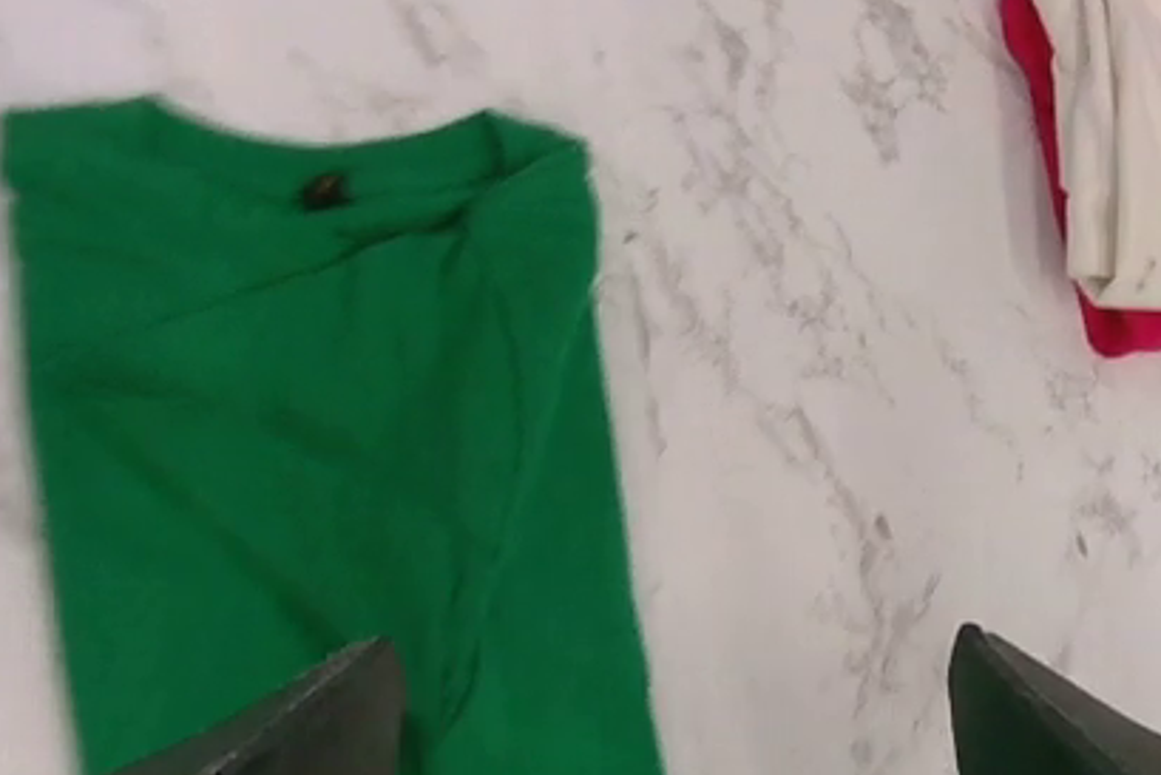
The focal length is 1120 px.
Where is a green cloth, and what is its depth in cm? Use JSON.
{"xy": [322, 424], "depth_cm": 42.5}
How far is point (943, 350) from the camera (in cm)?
56.6
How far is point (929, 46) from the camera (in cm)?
58.2
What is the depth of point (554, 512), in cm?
46.2
